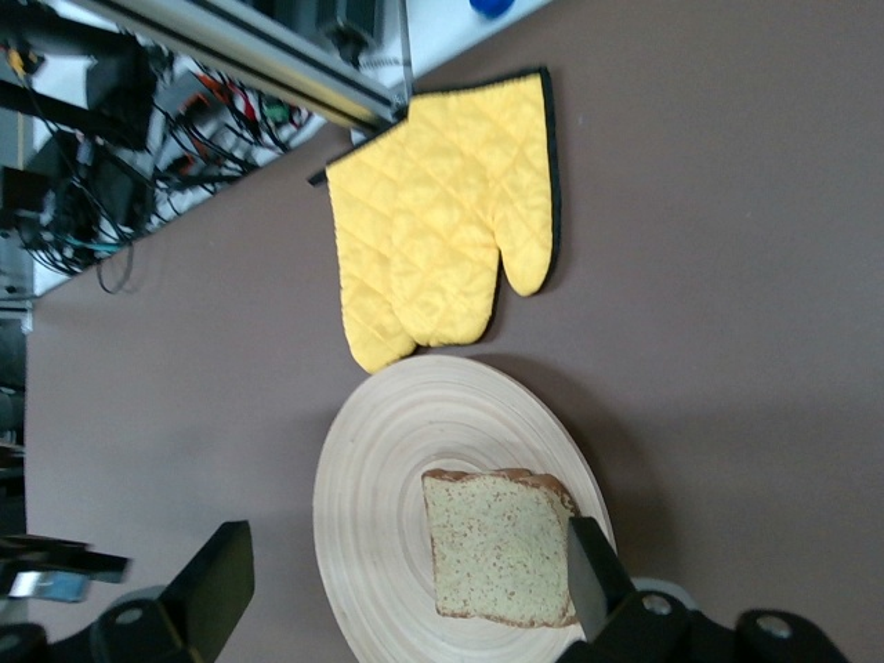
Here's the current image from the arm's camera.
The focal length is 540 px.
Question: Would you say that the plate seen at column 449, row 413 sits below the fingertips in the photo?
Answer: No.

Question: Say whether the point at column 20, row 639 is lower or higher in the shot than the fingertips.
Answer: Lower.

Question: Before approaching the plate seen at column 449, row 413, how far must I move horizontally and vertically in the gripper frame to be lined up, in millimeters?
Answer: Right by 17 mm; down by 40 mm.

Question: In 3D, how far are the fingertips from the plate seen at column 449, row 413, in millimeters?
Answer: 284 mm.

